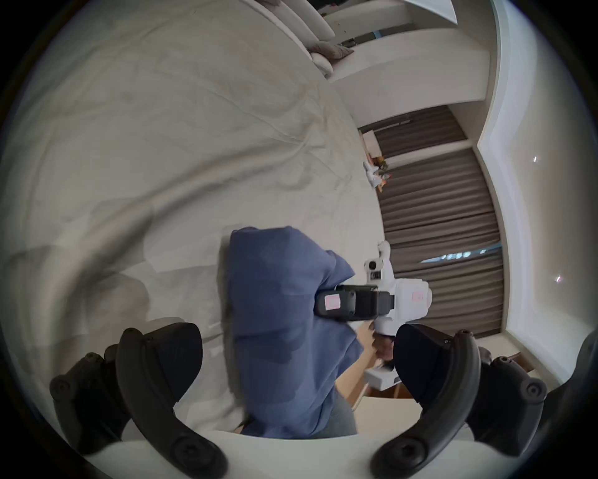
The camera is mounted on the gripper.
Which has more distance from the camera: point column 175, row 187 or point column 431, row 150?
point column 431, row 150

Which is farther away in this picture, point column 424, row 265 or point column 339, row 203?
point column 424, row 265

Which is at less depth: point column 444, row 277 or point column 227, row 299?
point column 227, row 299

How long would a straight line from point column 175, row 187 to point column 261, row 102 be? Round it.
19 cm

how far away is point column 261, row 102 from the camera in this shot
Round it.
20 cm

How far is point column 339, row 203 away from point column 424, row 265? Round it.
294 cm

